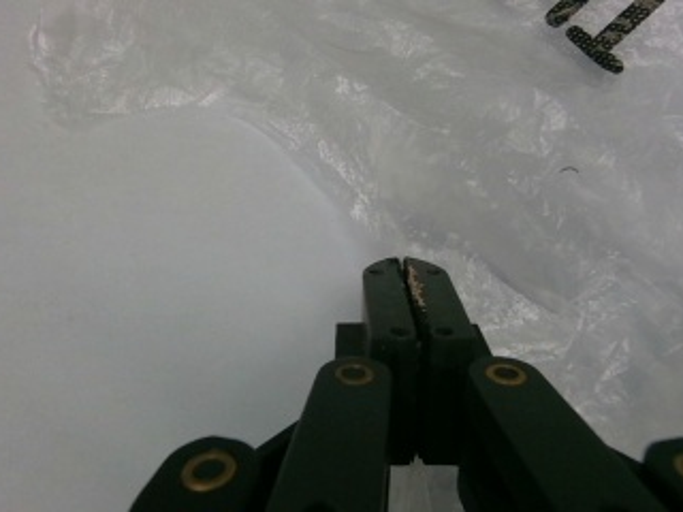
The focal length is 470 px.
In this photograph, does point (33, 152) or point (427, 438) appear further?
point (33, 152)

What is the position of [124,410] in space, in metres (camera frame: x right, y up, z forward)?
(-0.053, -0.038, 0.115)

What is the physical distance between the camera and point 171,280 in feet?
0.409

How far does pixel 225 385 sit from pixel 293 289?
0.029m

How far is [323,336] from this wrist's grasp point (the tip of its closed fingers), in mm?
23

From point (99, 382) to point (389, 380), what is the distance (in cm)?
8.6

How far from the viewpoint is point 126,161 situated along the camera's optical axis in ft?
0.454

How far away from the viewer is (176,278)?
0.125 meters

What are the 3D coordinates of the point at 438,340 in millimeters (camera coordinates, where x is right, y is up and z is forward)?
(16, -13, 73)

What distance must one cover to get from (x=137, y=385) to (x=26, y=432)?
0.028 meters

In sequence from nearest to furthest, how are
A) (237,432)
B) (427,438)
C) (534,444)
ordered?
(534,444)
(427,438)
(237,432)

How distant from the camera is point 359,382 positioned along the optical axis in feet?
0.216

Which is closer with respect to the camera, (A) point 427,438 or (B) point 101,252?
(A) point 427,438

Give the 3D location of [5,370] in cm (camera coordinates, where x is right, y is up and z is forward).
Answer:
(-8.5, -2.9, 12.0)

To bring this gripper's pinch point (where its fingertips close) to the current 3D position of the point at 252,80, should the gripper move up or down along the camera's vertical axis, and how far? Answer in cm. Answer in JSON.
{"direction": "up", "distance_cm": 5.8}

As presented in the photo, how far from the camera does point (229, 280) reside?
4.90 inches

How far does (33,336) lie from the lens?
12.2 cm

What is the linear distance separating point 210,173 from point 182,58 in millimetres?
38

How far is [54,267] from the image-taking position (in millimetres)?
128

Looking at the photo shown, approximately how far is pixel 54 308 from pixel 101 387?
2.6 cm

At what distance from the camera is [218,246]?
0.128 m

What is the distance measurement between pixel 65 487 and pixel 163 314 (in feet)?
0.147

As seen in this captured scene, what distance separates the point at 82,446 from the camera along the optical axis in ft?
0.369

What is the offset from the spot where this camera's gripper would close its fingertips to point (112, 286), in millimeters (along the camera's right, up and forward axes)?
(-73, -2, 13)

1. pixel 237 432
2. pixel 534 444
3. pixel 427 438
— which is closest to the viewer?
pixel 534 444
